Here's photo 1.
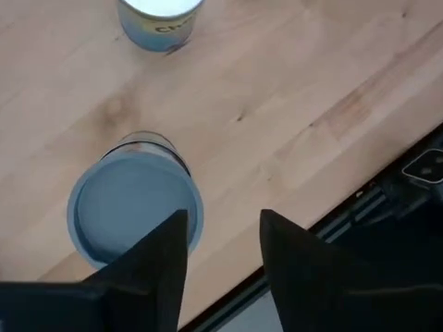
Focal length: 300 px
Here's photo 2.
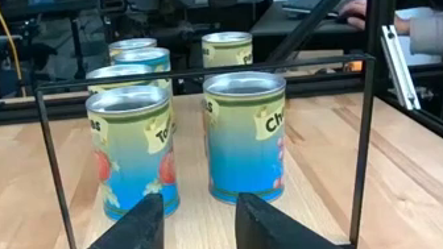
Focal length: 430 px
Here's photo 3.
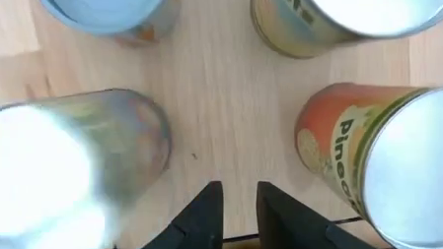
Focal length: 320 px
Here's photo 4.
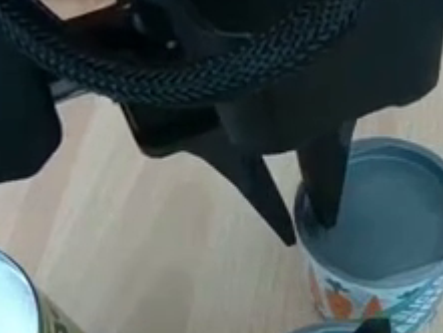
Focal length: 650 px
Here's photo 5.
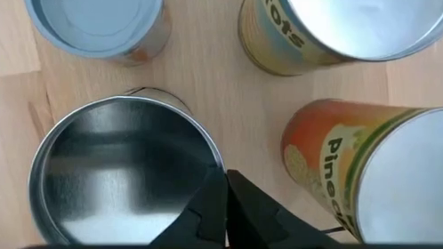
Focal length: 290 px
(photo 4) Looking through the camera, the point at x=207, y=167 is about 0.326 metres away.
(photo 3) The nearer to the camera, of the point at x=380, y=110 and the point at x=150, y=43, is the point at x=380, y=110.
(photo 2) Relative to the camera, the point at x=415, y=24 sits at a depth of 0.836 metres.
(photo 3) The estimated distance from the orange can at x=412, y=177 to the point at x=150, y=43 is 0.158 metres.
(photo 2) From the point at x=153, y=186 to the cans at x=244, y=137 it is 0.083 metres.
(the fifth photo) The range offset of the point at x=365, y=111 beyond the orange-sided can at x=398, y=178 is 0.025 metres.
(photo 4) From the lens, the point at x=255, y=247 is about 0.297 metres away.
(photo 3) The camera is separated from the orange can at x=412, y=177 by 0.126 metres.
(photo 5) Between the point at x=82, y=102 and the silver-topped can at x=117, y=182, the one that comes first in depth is the silver-topped can at x=117, y=182.
